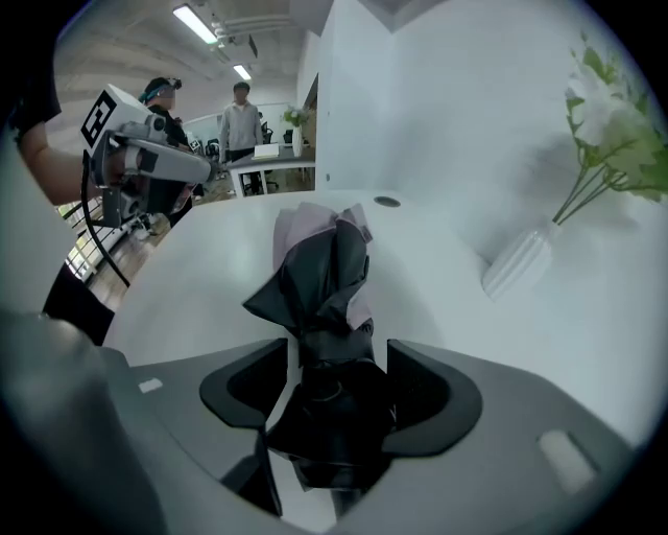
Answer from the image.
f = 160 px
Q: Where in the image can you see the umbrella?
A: (321, 276)
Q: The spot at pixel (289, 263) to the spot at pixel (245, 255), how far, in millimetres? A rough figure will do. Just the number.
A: 130
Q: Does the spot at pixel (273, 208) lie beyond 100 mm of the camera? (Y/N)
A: Y
